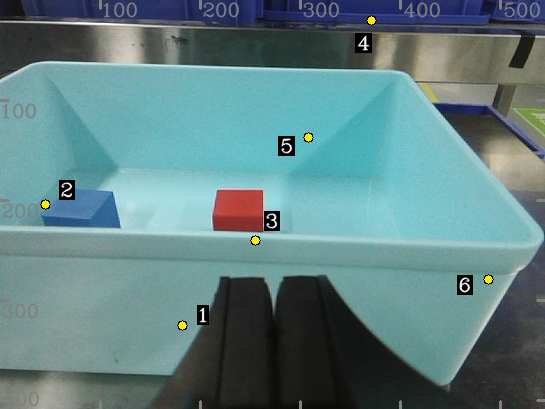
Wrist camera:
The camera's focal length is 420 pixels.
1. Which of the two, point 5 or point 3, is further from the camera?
point 5
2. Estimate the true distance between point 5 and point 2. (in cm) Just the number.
24.0
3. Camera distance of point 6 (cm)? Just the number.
19.1
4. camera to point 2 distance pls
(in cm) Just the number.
36.9
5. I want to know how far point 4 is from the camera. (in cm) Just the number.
64.7
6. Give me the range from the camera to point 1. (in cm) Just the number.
21.9
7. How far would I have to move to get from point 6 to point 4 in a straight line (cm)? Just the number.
54.8
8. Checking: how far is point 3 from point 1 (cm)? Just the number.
7.1
